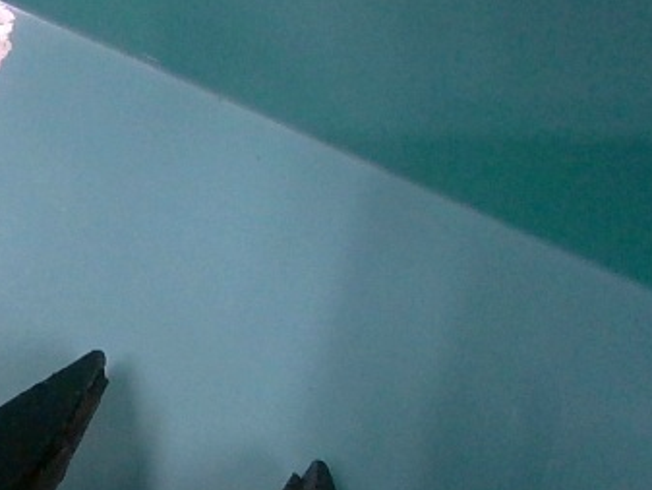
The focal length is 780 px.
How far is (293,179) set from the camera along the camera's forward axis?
111 millimetres

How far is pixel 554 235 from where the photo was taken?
112mm

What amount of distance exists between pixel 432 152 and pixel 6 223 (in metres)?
0.059

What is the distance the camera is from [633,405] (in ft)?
0.365

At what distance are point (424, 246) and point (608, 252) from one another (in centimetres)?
2.5

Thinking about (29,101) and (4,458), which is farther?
(29,101)

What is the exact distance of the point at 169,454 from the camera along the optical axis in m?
0.101

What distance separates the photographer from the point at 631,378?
11.2 cm

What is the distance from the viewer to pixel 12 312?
0.100 meters

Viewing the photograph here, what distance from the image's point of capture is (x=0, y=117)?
103 millimetres

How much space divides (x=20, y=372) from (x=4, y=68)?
4.2cm

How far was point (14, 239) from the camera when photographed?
0.102 m

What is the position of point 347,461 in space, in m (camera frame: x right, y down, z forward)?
(0.002, 0.028, 0.105)

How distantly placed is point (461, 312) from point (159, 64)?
5.5 cm

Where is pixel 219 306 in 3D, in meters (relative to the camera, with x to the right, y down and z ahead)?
(-0.015, 0.008, 0.106)

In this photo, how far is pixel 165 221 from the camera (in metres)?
0.107

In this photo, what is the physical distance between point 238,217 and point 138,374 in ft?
0.083

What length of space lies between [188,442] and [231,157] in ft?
0.129

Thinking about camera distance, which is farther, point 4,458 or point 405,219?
point 405,219

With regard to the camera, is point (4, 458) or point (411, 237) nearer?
point (4, 458)

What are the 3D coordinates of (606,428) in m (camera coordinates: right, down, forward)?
(0.037, 0.024, 0.110)
